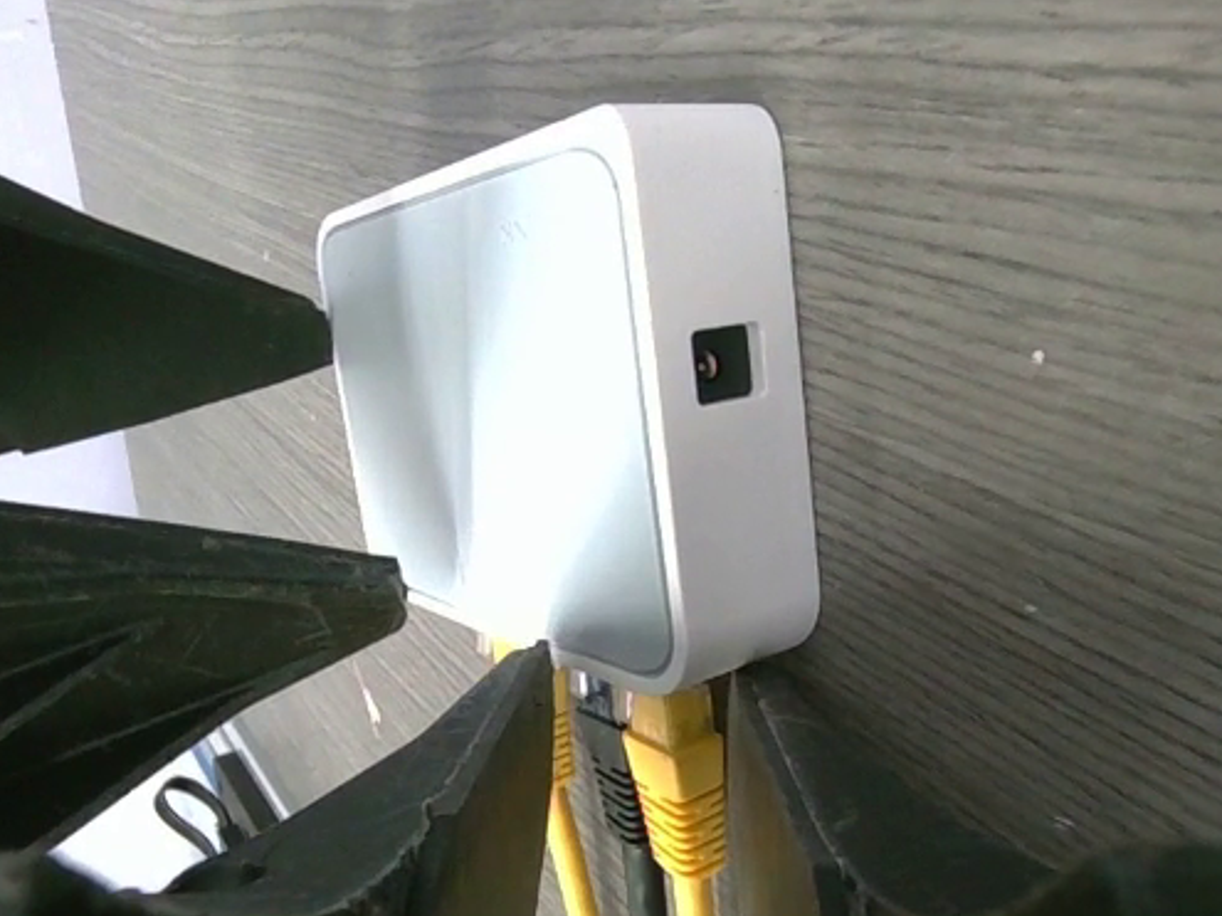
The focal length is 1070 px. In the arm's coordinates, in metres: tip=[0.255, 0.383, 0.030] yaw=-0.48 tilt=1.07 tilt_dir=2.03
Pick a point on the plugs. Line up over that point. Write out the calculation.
Plugs: pixel (677, 769)
Spot straight below the gripper: (628, 682)
Offset right in the picture ≈ 0.010 m
Offset up in the picture ≈ -0.010 m
Picture right, in the arm's axes = (cos(yaw), sin(yaw)) = (cos(-0.48), sin(-0.48)) = (0.887, -0.462)
Picture up, in the arm's axes = (-sin(yaw), cos(yaw)) = (0.462, 0.887)
Move = offset right × picture right + offset up × picture up = 0.010 × (0.887, -0.462) + (-0.010) × (0.462, 0.887) = (0.004, -0.013) m
Goal = tip + move = (0.255, 0.383) + (0.004, -0.013) = (0.259, 0.370) m
Length of the move = √(0.004² + (-0.013)²) = 0.014 m
Already lined up (within 0.02 m)? 0.014 < 0.02, so yes
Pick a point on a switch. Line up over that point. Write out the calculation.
Switch: pixel (588, 386)
Spot straight below the gripper: (628, 682)
Offset right in the picture ≈ 0.005 m, ignoring height (the point only appears left of the landing spot because of the viewpoint)
Offset up in the picture ≈ 0.043 m
Picture right, in the arm's axes = (cos(yaw), sin(yaw)) = (cos(-0.48), sin(-0.48)) = (0.887, -0.462)
Picture up, in the arm's axes = (-sin(yaw), cos(yaw)) = (0.462, 0.887)
Move = offset right × picture right + offset up × picture up = 0.005 × (0.887, -0.462) + 0.043 × (0.462, 0.887) = (0.024, 0.036) m
Goal = tip + move = (0.255, 0.383) + (0.024, 0.036) = (0.279, 0.419) m
Length of the move = √(0.024² + 0.036²) = 0.043 m
Already lined up (within 0.02 m)? 0.043 ≥ 0.02, so no
